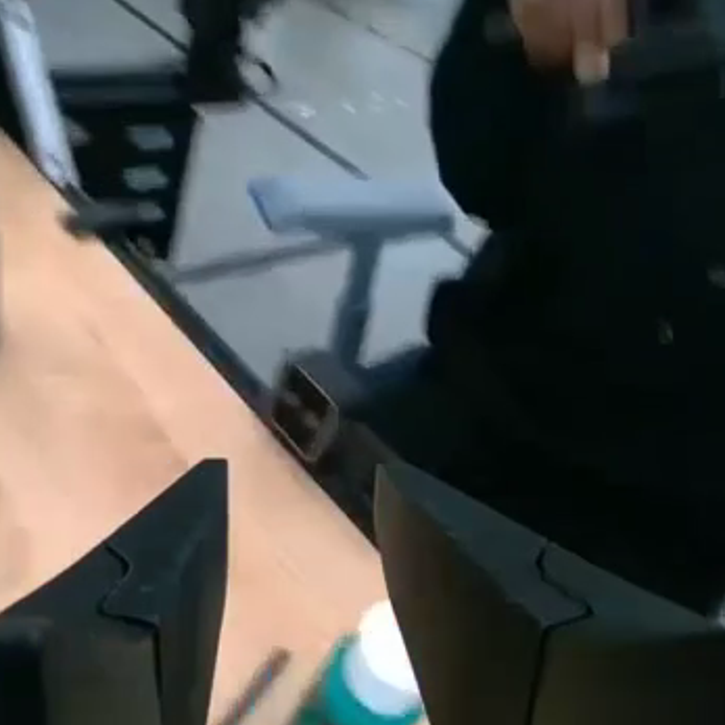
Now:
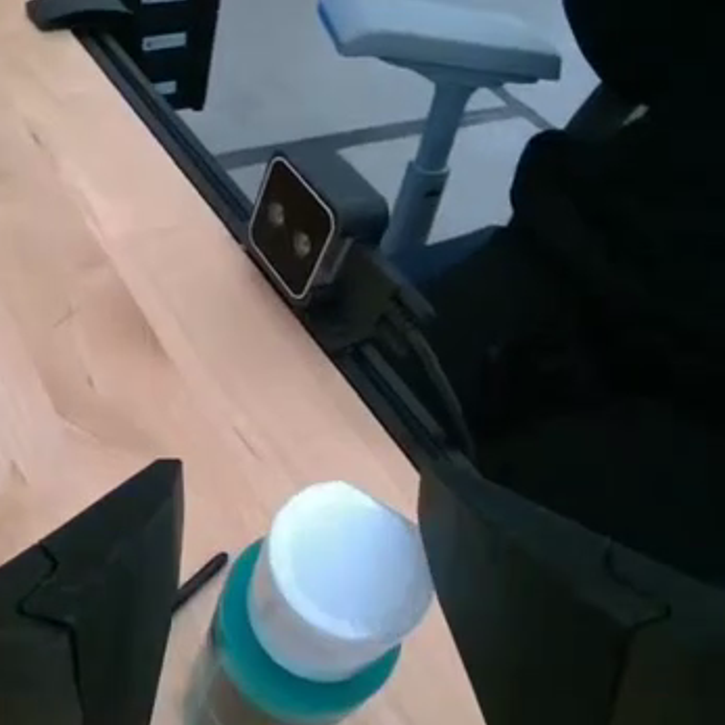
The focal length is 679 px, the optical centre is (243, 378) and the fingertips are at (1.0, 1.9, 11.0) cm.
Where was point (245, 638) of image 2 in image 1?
[345, 699]
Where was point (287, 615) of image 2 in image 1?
[369, 676]
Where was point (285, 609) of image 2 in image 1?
[367, 672]
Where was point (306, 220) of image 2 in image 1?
[313, 404]
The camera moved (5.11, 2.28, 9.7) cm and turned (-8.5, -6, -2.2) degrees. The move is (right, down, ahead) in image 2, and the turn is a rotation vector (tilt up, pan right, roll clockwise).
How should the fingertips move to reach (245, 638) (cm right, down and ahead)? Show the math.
Match in image 1: (345, 699)
Lens distortion: small
Corrected for the turn = (345, 699) rotated by (8.5, 6, 2.2) degrees = (401, 593)
Parallax in x = 401 - 245 = 156 px
Pixels from centre = 401 - 243 = 158 px
Depth = (focal length * move right - pixels from centre * move ahead) / parallax = (679 * 5.11 - 158 * 9.7) / 156 = (3469.69 - 1532.6) / 156 = 1937.09 / 156 = 12.4 cm
Right of the camera = (x - centre x) * depth / focal length = (245 - 243) * 12.4 / 679 = 0.0 cm
Down from the camera = (y - centre y) * depth / focal length = (638 - 378) * 12.4 / 679 = 4.7 cm
Offset = (right, down, depth) - fingertips = (0.0, 4.7, 12.4) - (1.0, 1.9, 11.0) = (-1.0, 2.8, 1.4) cm
Between the fingers? no
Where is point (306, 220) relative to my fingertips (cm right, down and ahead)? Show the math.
Match in image 1: (313, 404)
Lens distortion: small
Corrected for the turn = (313, 404) rotated by (8.5, 6, 2.2) degrees = (387, 307)
Parallax in y = 307 - 220 = 87 px
Pixels from centre = 307 - 378 = -71 px
Depth = (focal length * move down - pixels from centre * move ahead) / parallax = (679 * 2.28 - (-71) * 9.7) / 87 = (1548.12 - (-688.7)) / 87 = 2236.82 / 87 = 25.7 cm
Right of the camera = (x - centre x) * depth / focal length = (306 - 243) * 25.7 / 679 = 2.4 cm
Down from the camera = (y - centre y) * depth / focal length = (220 - 378) * 25.7 / 679 = -6.0 cm
Offset = (right, down, depth) - fingertips = (2.4, -6.0, 25.7) - (1.0, 1.9, 11.0) = (1.4, -7.9, 14.7) cm
Between the fingers? no
